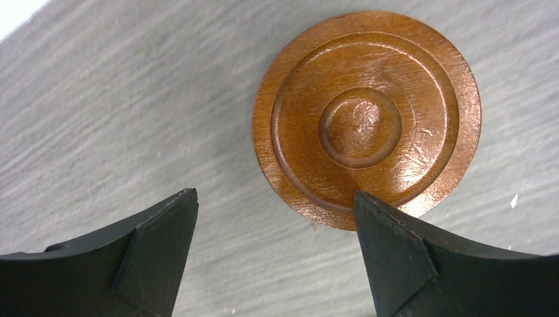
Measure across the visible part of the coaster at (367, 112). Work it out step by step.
True span ≈ 10.9 cm
Edges: (253, 141), (478, 95)
Span in the image = sqrt((478 - 253)^2 + (141 - 95)^2) = 230 px
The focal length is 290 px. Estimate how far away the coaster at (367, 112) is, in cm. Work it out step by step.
Distance = focal length * true span / span in the image = 290 * 10.9 / 230 = 13.7 cm
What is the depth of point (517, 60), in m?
0.128
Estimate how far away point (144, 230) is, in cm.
9.1
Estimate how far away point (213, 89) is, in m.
0.158
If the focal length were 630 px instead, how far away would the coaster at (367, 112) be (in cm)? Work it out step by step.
Distance = focal length * true span / span in the image = 630 * 10.9 / 230 = 29.9 cm
